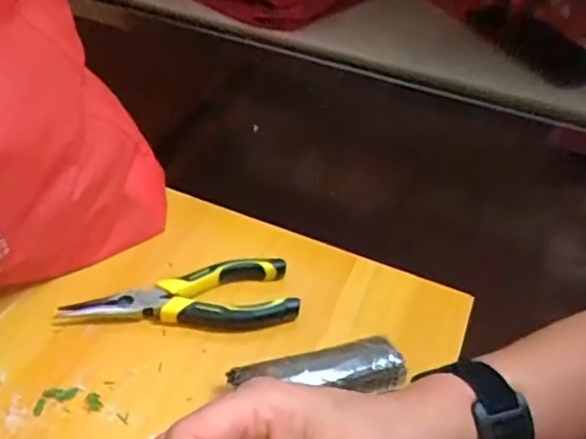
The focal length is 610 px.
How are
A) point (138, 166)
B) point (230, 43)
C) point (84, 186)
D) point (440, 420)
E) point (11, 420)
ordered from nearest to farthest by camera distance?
point (440, 420), point (11, 420), point (84, 186), point (138, 166), point (230, 43)

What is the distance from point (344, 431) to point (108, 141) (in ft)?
0.98

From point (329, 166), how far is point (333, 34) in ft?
0.73

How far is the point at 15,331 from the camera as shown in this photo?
42.1cm

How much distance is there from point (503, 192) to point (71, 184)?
1.815ft

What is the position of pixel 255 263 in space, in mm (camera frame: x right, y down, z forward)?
(-28, 33, 461)

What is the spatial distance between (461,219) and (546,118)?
0.881ft

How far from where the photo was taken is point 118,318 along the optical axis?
423mm

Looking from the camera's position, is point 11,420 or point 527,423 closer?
point 527,423

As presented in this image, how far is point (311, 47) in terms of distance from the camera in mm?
664

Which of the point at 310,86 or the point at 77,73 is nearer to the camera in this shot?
the point at 77,73

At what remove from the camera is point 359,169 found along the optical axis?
825 millimetres

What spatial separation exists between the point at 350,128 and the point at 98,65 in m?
0.34

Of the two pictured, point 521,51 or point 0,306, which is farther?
point 521,51

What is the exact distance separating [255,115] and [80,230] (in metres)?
0.40

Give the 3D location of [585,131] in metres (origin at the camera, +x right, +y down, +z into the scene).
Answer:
(0.285, -0.086, 0.599)

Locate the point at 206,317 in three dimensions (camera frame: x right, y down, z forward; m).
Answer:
(-0.060, 0.068, 0.427)

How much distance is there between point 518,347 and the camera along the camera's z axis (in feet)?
1.11

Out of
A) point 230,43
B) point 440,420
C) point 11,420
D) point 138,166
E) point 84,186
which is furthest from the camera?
point 230,43

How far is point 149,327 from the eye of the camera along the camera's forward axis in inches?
16.83

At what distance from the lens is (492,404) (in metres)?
0.29

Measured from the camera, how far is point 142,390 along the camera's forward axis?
39.0cm

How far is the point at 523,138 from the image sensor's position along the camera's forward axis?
2.182 feet
